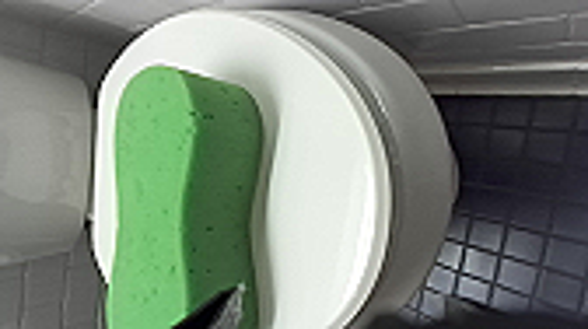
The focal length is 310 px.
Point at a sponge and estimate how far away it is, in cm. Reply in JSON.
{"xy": [190, 131], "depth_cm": 19.3}
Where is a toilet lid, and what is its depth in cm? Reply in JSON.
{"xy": [323, 197], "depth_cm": 19.9}
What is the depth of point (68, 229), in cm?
54.9
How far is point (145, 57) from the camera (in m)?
0.365
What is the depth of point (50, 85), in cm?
52.2
